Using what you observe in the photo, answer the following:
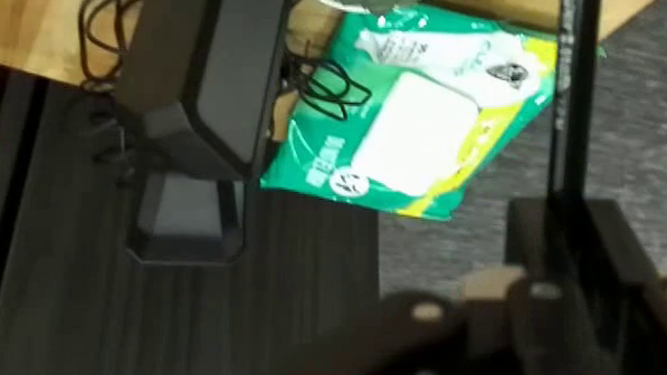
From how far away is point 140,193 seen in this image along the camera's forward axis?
428 millimetres

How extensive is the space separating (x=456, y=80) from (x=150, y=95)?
0.829 ft

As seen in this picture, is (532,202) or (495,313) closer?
(495,313)

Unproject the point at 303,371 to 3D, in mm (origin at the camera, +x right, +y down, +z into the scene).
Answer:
(-4, 23, 107)

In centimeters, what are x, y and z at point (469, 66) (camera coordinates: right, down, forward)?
(9.1, -8.1, 53.7)

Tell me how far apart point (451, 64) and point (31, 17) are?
10.68 inches

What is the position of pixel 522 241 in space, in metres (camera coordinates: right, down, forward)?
(0.035, 0.010, 0.149)

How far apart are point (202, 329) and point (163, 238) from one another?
41.1 cm

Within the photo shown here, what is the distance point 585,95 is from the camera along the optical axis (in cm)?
14.7

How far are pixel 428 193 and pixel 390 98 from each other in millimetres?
107

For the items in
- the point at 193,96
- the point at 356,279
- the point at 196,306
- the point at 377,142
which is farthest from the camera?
the point at 356,279

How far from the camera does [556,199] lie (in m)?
0.16

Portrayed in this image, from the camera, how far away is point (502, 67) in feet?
1.75

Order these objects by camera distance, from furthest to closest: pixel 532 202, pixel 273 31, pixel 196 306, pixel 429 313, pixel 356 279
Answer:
pixel 356 279
pixel 196 306
pixel 273 31
pixel 532 202
pixel 429 313

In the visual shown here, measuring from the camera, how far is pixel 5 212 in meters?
0.82

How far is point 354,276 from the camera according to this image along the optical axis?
93.3 centimetres

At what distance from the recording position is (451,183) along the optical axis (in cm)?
63.9

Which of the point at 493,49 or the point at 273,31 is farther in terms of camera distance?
the point at 493,49

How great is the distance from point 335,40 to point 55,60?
0.649 ft

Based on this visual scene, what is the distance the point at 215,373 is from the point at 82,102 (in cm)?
33.1

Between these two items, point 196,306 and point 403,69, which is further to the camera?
point 196,306

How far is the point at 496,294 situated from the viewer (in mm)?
133

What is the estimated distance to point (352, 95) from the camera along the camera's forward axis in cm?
57.6
